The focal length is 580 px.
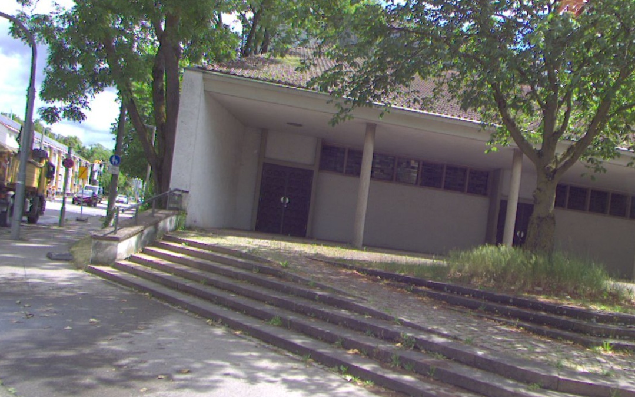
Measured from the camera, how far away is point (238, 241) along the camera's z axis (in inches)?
570

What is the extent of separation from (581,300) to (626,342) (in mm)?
2089

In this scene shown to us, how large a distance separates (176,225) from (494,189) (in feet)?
41.6

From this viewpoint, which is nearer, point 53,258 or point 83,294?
point 83,294

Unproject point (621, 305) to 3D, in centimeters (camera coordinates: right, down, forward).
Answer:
(482, 162, 855)

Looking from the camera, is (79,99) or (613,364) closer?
(613,364)

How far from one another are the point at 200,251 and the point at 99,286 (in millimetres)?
2252

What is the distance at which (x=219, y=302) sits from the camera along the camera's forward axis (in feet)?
28.1

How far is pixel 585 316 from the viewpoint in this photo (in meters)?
7.10

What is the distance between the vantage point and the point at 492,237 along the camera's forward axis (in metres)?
21.9

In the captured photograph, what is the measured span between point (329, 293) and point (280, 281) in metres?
1.24

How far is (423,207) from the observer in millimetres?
22437

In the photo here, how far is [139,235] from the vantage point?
12959 mm

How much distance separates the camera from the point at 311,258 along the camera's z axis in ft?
39.5

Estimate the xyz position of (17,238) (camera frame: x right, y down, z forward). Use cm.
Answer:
(-792, 110, 1706)

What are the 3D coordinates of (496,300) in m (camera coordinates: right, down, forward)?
(2.64, 1.44, 8.22)

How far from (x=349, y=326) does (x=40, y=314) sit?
3.60 metres

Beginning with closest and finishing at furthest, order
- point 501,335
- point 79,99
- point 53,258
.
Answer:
1. point 501,335
2. point 53,258
3. point 79,99

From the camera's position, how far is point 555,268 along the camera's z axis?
9326 mm

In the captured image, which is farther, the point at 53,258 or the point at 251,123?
the point at 251,123

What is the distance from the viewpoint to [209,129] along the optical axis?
17.3 metres

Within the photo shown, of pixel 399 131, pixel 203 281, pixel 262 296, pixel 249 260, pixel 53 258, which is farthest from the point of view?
pixel 399 131

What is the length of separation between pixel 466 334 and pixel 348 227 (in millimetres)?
15940
